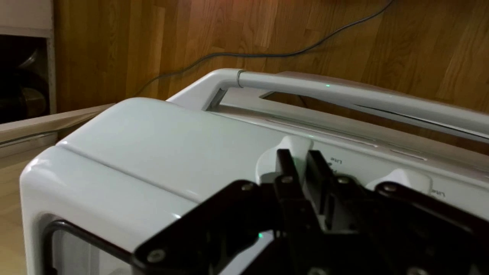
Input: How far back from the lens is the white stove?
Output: 199 millimetres.
